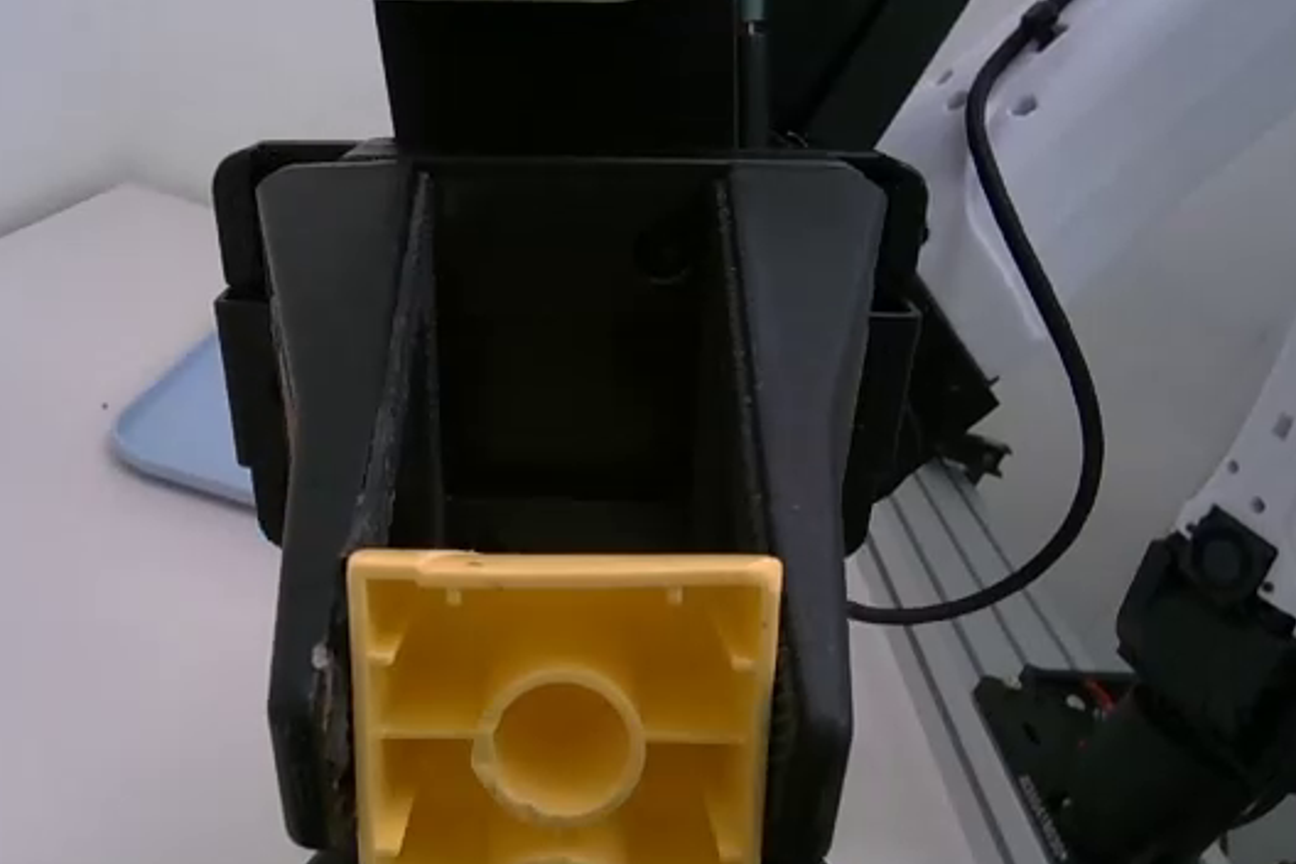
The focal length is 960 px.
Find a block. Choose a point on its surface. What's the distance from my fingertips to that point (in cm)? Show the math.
Where the fingertips would meet: pixel (558, 860), depth ≈ 9.5 cm
Block: pixel (565, 825), depth ≈ 7.5 cm
Forward = object depth - fingertip depth = 7.5 - 9.5 = -2.0 cm
Right of the fingertips ≈ 0.0 cm
Down from the fingertips ≈ -1.0 cm
Distance = √(forward² + right² + down²) = √((-2.0)² + 0.0² + (-1.0)²) = 2.2 cm
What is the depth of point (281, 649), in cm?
7.0
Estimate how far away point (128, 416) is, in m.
0.532
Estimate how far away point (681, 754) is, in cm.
7.7
